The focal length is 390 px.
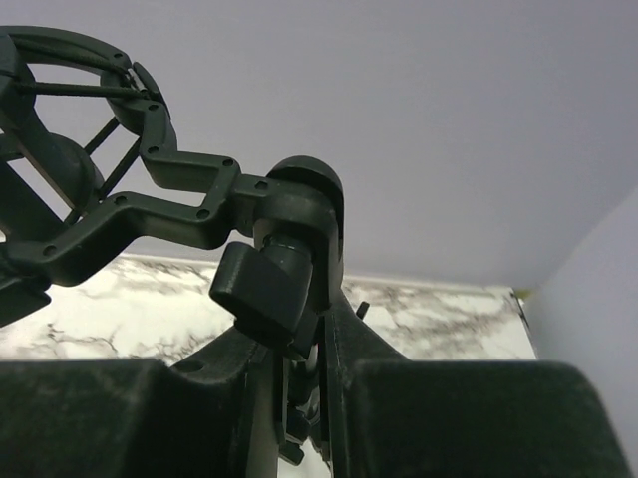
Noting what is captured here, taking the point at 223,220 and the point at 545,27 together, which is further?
the point at 545,27

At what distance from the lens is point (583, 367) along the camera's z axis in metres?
0.384

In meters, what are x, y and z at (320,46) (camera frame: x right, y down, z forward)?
(-0.001, -0.130, 0.259)

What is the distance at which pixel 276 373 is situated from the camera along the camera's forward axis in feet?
0.316

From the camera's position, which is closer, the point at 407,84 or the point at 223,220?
the point at 223,220

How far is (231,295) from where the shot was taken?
0.073m

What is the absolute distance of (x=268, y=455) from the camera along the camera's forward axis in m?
0.083

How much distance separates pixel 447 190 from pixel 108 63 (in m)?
0.291

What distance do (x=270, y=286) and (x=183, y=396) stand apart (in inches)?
1.59

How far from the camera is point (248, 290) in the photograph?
7.6 centimetres

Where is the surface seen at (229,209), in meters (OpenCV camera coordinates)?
(-0.026, -0.009, 0.111)

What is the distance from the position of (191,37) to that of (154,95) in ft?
0.504

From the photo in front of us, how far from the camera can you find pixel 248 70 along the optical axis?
0.270 m

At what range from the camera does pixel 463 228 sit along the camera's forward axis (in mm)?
389

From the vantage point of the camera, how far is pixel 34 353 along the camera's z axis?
12.38 inches

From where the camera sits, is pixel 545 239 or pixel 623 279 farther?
pixel 545 239

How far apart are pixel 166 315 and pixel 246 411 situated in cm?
32.5
